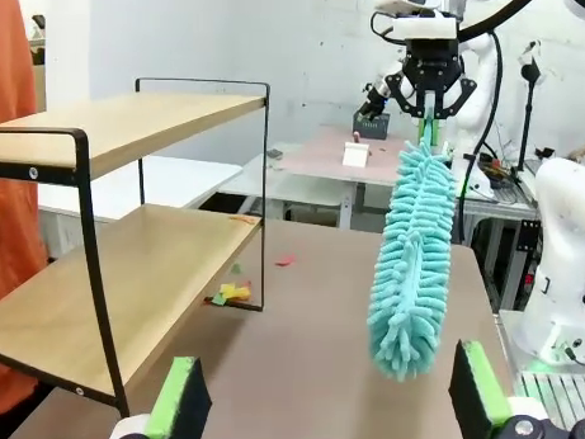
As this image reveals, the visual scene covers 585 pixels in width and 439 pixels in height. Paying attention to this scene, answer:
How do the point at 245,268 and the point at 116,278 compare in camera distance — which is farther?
the point at 245,268

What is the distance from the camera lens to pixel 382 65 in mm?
3314

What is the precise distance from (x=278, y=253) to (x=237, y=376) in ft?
1.255

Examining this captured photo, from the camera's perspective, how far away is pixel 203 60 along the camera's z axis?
2.952m

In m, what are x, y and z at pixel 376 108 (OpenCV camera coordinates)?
(0.384, -0.509, 2.045)

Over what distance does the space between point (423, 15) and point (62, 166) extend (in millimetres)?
461

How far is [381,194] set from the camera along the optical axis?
84.67 inches

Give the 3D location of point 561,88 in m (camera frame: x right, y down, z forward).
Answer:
(2.026, -0.991, 2.961)

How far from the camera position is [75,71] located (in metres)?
1.817

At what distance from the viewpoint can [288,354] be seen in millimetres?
631

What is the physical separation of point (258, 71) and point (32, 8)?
7.128 ft

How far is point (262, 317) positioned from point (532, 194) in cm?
160.1

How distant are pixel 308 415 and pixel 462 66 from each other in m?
0.505

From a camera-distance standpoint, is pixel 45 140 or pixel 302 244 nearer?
pixel 45 140

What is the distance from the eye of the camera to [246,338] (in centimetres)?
66.2

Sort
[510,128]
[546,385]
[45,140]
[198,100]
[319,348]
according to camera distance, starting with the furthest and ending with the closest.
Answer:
[510,128], [546,385], [319,348], [198,100], [45,140]

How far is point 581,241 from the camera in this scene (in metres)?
0.767

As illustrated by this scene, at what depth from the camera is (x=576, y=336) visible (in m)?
0.789

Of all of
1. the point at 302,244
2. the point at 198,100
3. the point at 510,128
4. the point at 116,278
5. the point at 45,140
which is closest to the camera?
the point at 45,140

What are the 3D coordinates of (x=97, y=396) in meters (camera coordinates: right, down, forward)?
(-0.153, 0.138, 0.320)

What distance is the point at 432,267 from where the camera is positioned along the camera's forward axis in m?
0.405

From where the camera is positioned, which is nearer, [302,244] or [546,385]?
[546,385]

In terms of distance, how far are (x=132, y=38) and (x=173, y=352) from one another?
190.7 cm
